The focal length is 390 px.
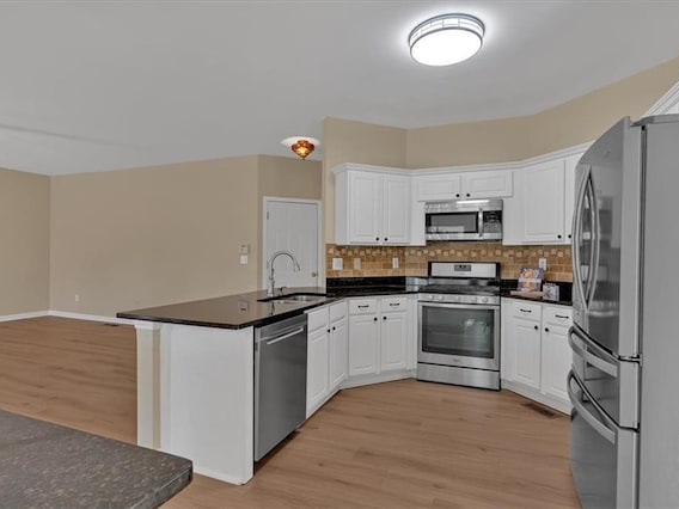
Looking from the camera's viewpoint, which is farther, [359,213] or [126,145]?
[126,145]

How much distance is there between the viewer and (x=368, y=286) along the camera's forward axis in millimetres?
4345

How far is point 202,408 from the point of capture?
226 cm

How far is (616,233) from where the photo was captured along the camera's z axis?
1.56m

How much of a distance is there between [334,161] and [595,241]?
2.90 meters

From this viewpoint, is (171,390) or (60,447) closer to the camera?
(60,447)

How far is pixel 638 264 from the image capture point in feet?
4.89

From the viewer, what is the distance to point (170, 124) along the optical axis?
178 inches

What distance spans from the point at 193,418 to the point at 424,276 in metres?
2.90

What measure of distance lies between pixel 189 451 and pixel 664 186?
8.76 feet

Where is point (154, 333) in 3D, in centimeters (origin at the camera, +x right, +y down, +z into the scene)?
(-110, 47, 233)

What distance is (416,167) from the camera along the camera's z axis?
448 centimetres

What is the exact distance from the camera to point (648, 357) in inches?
57.9

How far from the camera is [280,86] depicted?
3.47 meters

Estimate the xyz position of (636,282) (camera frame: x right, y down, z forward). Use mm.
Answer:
(1142, 108, 1487)

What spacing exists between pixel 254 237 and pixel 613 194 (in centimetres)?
479

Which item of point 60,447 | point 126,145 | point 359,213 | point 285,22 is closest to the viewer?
point 60,447

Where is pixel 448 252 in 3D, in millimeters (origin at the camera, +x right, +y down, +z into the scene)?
(1228, -20, 4360)

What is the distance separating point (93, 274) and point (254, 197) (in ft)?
11.6

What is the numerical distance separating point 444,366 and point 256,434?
2.16m

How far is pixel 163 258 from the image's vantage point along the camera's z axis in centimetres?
640

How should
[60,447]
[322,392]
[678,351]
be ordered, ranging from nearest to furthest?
[60,447] < [678,351] < [322,392]

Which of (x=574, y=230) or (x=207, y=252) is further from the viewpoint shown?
(x=207, y=252)
